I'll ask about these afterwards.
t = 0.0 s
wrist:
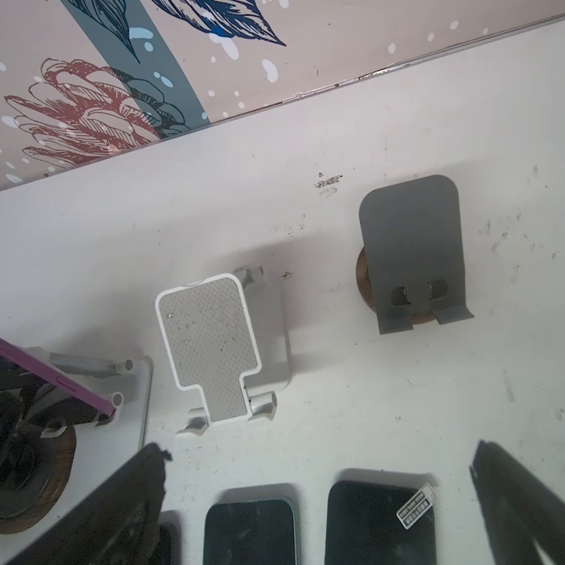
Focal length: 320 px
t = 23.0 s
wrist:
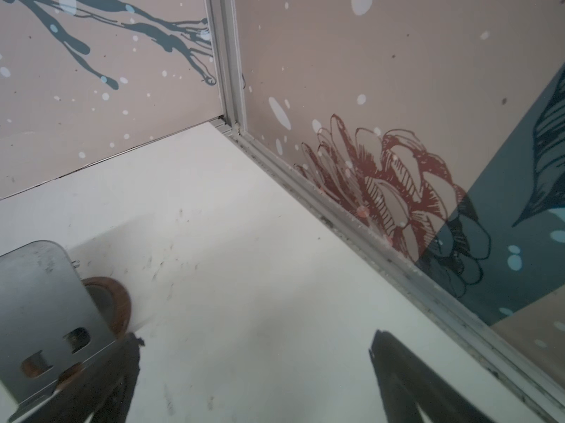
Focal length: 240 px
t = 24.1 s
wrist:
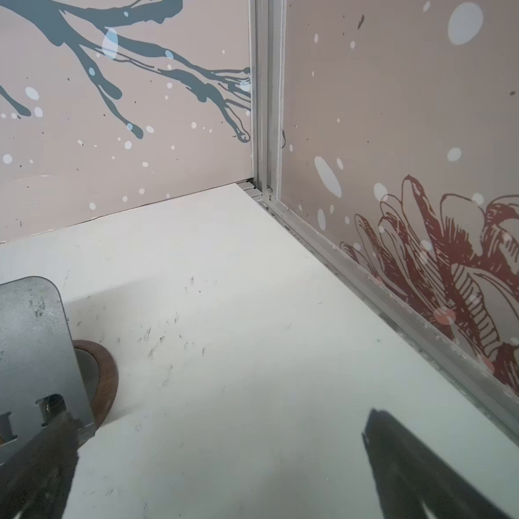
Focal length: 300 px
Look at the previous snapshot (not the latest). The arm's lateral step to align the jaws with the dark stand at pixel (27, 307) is 6.6 in left.
